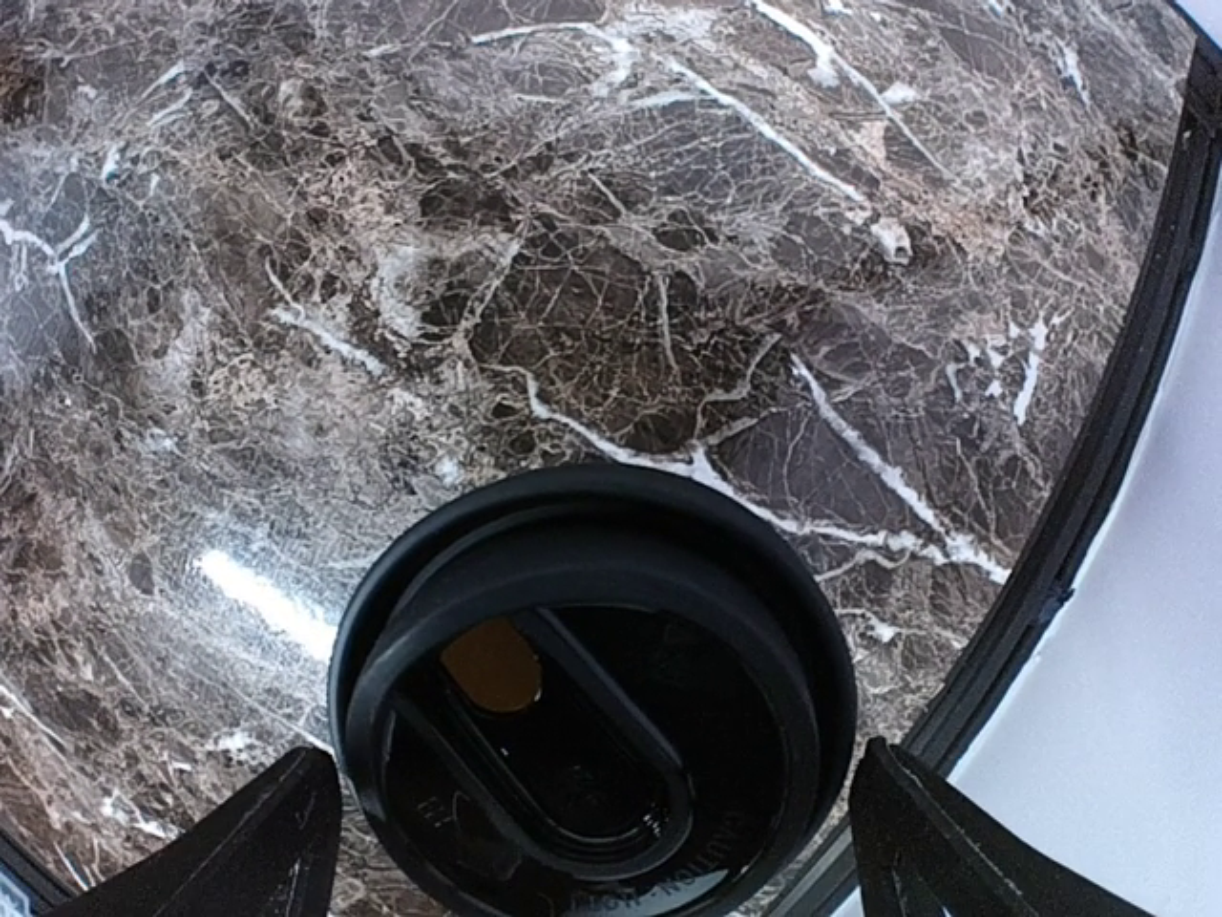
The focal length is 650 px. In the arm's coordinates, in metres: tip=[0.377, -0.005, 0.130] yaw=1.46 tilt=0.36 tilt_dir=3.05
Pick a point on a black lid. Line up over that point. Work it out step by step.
Black lid: pixel (655, 759)
Where the gripper would land: (595, 791)
Error right in the image ~ 0.009 m
Error up in the image ~ 0.011 m
Image right, in the arm's axes = (cos(yaw), sin(yaw)) = (cos(1.46), sin(1.46)) = (0.111, 0.994)
Image up, in the arm's axes = (-sin(yaw), cos(yaw)) = (-0.994, 0.111)
Move = error right * image right + error up * image up = 0.009 * (0.111, 0.994) + 0.011 * (-0.994, 0.111) = (-0.010, 0.010) m
Goal = tip + move = (0.377, -0.005) + (-0.010, 0.010) = (0.367, 0.005) m
Distance to move = sqrt((-0.010)**2 + 0.010**2) = 0.014 m
Lined up before the move (within 0.02 m)? 0.014 < 0.02, so yes
